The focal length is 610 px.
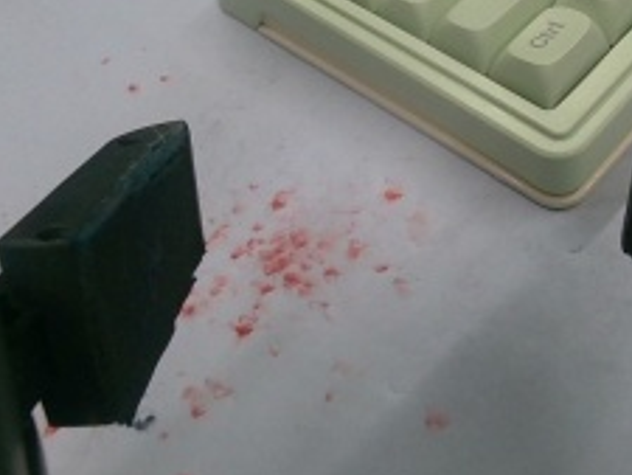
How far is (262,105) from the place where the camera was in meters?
0.19

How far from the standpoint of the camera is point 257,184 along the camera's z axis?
0.18m

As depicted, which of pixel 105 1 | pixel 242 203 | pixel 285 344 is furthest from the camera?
pixel 105 1

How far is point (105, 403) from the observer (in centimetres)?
8.1

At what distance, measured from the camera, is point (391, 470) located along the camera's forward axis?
126 mm

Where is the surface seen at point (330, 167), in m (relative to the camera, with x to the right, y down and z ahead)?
(0.004, -0.020, 0.170)

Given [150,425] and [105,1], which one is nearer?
[150,425]

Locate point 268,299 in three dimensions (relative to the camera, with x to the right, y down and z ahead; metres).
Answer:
(-0.011, 0.015, 0.156)

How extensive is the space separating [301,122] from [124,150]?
9.1 cm

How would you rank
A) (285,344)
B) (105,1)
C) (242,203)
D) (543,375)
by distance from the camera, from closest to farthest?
1. (543,375)
2. (285,344)
3. (242,203)
4. (105,1)

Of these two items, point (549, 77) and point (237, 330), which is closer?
point (549, 77)

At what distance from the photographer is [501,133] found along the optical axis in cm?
13.3

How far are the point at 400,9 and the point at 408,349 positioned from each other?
83mm

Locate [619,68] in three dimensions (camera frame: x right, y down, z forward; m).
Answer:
(0.067, -0.037, 0.126)

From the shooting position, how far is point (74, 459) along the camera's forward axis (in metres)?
0.15

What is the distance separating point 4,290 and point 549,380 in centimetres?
9.9

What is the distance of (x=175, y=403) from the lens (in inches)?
5.93

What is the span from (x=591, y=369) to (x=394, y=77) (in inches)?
3.32

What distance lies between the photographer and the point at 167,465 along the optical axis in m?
0.14

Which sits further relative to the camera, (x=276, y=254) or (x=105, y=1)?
(x=105, y=1)

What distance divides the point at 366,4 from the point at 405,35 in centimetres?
1.7

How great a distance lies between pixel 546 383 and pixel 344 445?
0.04 metres

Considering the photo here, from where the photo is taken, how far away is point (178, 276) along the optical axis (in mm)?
100
